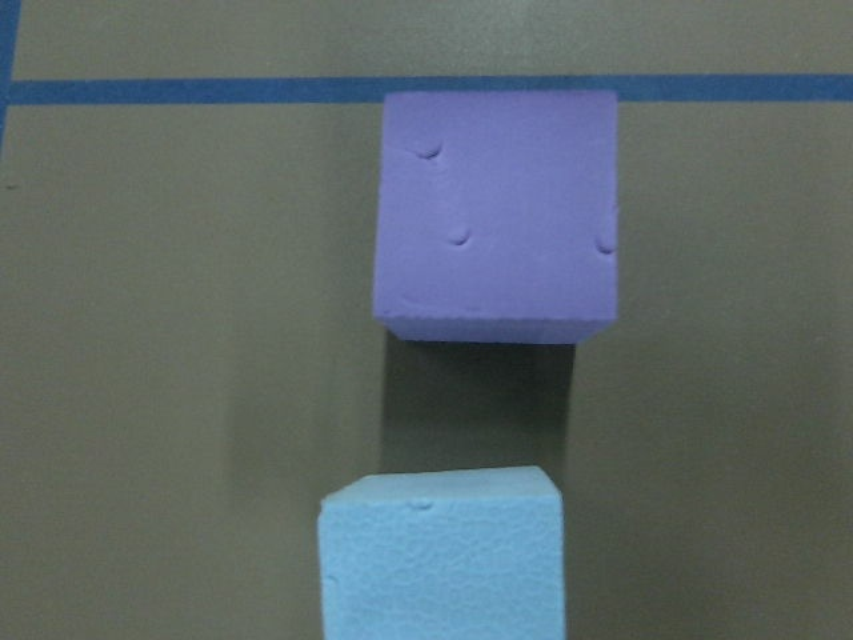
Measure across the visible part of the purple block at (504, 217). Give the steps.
Real size ≈ 6.0 cm
Edge pixels: (379, 217), (616, 217)
Size in pixels = 616 − 379 = 237 px
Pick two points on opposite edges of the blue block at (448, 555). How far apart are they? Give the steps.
Real size ≈ 5.3 cm
Edge pixels: (320, 559), (562, 552)
Size in pixels = √((562 − 320)² + (559 − 552)²) = 242 px
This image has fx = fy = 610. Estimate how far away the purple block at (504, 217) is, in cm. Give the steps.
Distance = focal length × real size / size in pixels = 610 × 6.0 / 237 = 15.4 cm
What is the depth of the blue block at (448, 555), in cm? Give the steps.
Distance = focal length × real size / size in pixels = 610 × 5.3 / 242 = 13.4 cm
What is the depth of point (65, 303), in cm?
22.7
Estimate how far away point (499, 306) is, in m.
0.153
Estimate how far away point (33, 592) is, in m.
0.214
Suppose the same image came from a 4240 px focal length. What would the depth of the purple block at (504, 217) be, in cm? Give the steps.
Distance = focal length × real size / size in pixels = 4240 × 6.0 / 237 = 107.3 cm
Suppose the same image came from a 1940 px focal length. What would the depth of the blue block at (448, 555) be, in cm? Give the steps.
Distance = focal length × real size / size in pixels = 1940 × 5.3 / 242 = 42.5 cm
